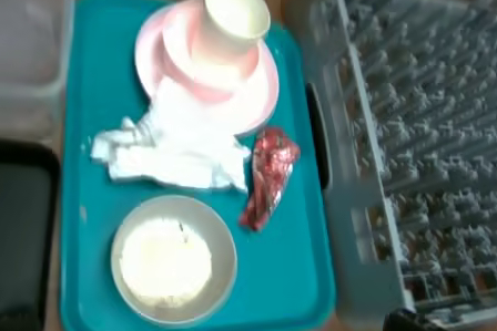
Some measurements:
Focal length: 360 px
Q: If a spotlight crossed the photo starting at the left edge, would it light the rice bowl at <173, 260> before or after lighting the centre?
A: before
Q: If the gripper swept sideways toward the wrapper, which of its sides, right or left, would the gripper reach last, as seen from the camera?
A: right
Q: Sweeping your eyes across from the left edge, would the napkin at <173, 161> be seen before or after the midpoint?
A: before
